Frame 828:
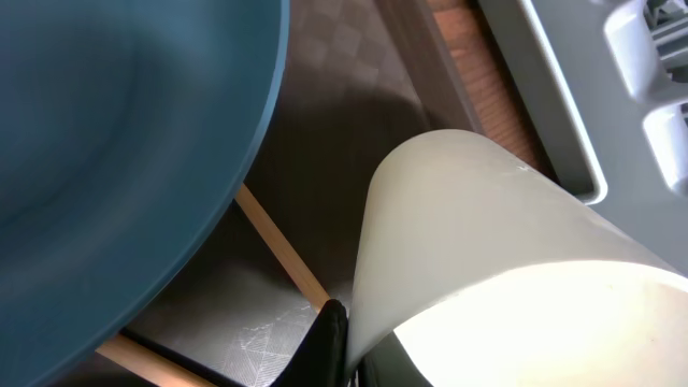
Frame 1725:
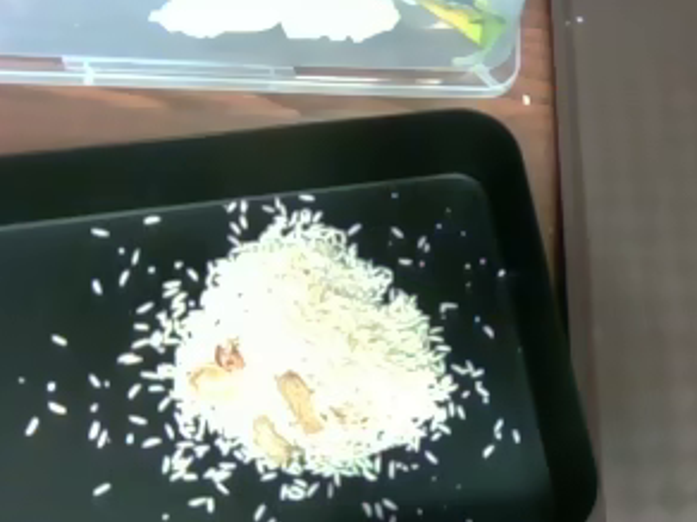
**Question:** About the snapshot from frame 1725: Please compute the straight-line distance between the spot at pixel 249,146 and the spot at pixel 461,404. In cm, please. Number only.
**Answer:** 14.0

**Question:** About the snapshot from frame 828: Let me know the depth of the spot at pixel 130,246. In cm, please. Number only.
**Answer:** 8.3

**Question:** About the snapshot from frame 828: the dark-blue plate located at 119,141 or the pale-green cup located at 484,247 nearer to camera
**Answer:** pale-green cup

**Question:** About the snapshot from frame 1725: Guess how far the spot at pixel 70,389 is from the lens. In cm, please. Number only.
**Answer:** 33.5

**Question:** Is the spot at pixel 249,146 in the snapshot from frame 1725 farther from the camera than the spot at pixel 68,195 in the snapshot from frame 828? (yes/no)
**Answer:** Yes.

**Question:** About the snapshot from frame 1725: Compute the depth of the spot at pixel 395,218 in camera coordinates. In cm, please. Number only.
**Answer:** 35.9

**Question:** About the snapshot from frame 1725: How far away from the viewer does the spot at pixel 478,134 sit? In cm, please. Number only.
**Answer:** 34.0

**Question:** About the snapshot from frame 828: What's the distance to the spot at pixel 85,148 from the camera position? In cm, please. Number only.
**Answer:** 11.2

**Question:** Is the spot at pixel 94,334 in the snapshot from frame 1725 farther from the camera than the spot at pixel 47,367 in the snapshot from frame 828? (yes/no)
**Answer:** Yes.

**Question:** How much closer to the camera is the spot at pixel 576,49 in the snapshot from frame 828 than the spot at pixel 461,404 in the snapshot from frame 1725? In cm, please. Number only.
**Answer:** 18.4

